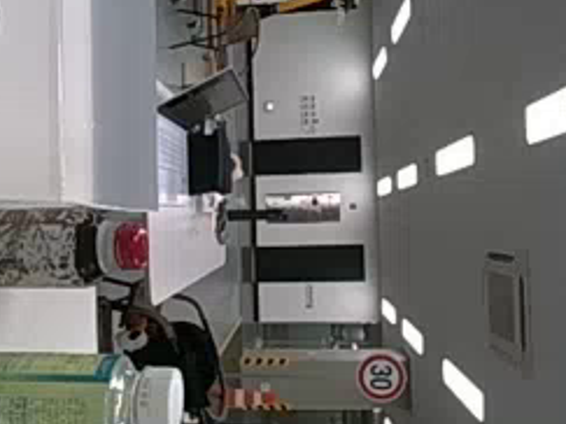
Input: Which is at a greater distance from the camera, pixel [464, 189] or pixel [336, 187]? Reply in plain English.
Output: Looks like pixel [336, 187].
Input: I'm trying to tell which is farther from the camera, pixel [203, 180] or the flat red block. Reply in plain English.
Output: There isn't a flat red block in this view.
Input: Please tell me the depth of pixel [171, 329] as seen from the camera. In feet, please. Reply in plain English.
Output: About 5.5 feet from the camera.
